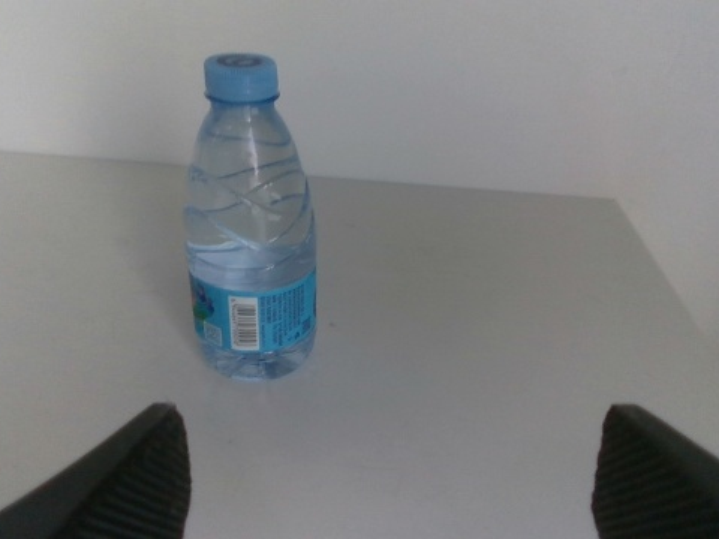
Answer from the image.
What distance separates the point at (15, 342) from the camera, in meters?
It's 0.381 meters away.
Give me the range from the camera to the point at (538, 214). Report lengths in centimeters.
The camera is 59.0 centimeters from the point at (538, 214).
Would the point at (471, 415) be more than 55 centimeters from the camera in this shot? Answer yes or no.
No
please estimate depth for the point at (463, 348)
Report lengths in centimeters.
The camera is 40.9 centimeters from the point at (463, 348).
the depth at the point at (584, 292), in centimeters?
Close to 47.7 centimeters.
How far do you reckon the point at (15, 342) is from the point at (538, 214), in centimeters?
My estimate is 41.6 centimeters.
